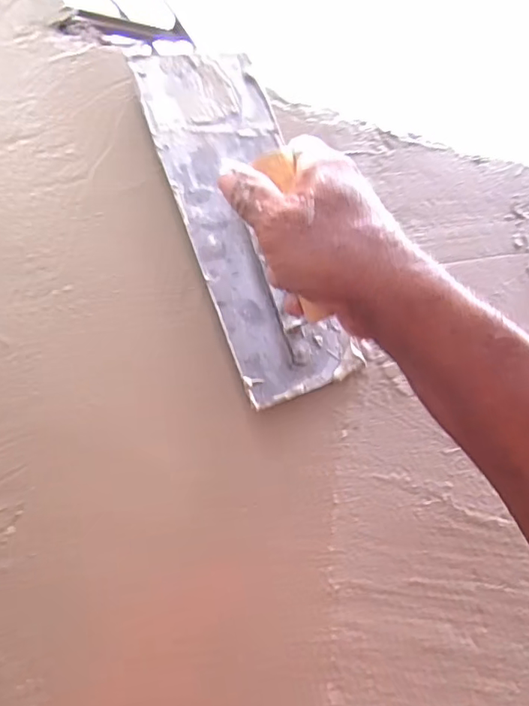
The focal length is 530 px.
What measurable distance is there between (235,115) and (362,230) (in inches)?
6.95

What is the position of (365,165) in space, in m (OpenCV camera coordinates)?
(0.080, -0.149, 0.428)

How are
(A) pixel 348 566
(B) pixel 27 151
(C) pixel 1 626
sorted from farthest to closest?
1. (A) pixel 348 566
2. (B) pixel 27 151
3. (C) pixel 1 626

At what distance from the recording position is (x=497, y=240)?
46.6 cm

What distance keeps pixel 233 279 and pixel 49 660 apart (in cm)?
24.9

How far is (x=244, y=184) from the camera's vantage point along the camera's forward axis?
0.991 ft

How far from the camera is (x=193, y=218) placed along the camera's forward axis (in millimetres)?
352

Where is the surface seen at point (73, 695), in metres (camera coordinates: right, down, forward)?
(-0.106, 0.189, 0.293)

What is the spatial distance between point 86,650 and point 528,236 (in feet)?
1.536

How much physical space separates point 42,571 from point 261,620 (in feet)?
0.456

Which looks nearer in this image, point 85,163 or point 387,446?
point 85,163

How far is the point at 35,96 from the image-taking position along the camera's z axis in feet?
1.099

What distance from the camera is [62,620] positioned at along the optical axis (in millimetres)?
298

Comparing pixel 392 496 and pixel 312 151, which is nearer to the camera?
pixel 312 151

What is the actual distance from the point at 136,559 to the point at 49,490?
0.068 metres

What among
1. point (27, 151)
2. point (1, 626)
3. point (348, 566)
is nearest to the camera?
point (1, 626)

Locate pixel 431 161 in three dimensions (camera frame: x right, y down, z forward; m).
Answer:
(0.141, -0.161, 0.454)

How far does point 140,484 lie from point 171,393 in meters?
0.059

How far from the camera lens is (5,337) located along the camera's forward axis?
307mm

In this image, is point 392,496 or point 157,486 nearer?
point 157,486

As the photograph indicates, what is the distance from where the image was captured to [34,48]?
13.41 inches

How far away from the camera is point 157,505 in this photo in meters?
0.332

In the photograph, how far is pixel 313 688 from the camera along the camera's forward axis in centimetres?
34.2
